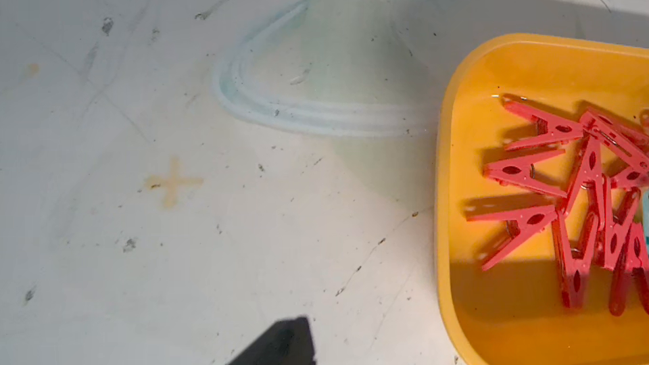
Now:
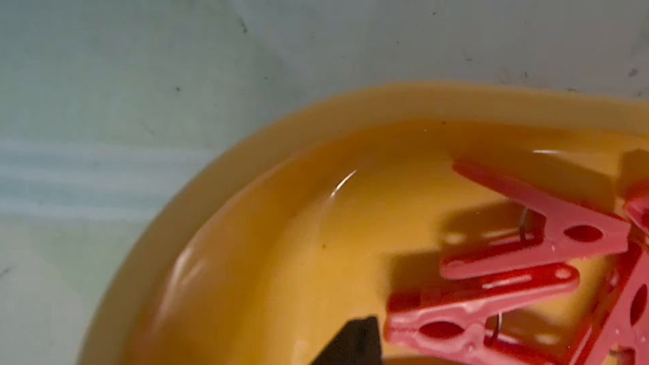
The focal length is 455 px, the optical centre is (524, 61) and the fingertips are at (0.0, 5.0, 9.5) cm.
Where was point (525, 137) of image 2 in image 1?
[535, 89]
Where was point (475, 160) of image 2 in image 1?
[512, 102]
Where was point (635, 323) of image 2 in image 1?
[592, 168]
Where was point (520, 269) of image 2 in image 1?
[539, 144]
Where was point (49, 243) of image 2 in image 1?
[337, 146]
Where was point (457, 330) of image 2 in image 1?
[517, 170]
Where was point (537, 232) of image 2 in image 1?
[544, 129]
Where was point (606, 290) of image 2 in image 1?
[577, 158]
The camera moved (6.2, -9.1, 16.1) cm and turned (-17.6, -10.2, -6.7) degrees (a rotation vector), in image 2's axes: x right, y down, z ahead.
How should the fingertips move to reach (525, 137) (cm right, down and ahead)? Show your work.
In image 1: (535, 89)
Lens distortion: small
Without the rotation = (535, 89) rotated by (17.6, 10.2, 6.7) degrees = (624, -48)
Parallax in y = -48 - 137 = -185 px
Pixels from centre = -48 - 61 = -109 px
Depth = (focal length × move down - pixels from centre × move ahead) / parallax = (455 × (-9.1) - (-109) × 16.1) / (-185) = (-4140.5 - (-1754.9)) / (-185) = -2385.6 / (-185) = 12.9 cm
Right of the camera ≈ 0.0 cm
Down from the camera ≈ 2.0 cm
From the fingertips = (right, down, depth) - fingertips = (0.0, 2.0, 12.9) - (0.0, 5.0, 9.5) = (0.0, -3.0, 3.4) cm
Is that point where the fingertips would close? no
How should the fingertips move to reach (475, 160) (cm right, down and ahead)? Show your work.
In image 1: (512, 102)
Lens distortion: small
Without the rotation = (512, 102) rotated by (17.6, 10.2, 6.7) degrees = (598, -37)
Parallax in y = -37 - 160 = -197 px
Pixels from centre = -37 - 61 = -98 px
Depth = (focal length × move down - pixels from centre × move ahead) / parallax = (455 × (-9.1) - (-98) × 16.1) / (-197) = (-4140.5 - (-1577.8)) / (-197) = -2562.7 / (-197) = 13.0 cm
Right of the camera ≈ -1.4 cm
Down from the camera ≈ 2.6 cm
From the fingertips = (right, down, depth) - fingertips = (-1.4, 2.6, 13.0) - (0.0, 5.0, 9.5) = (-1.4, -2.4, 3.5) cm
Is that point where the fingertips would close? no
